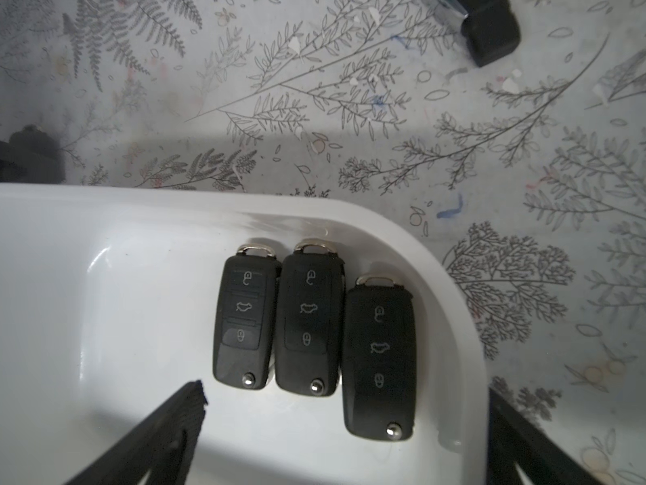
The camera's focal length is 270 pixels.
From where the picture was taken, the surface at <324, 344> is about 12.4 cm away.
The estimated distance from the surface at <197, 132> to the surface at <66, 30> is 14.5 cm.
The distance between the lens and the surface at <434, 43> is 13.4 cm.
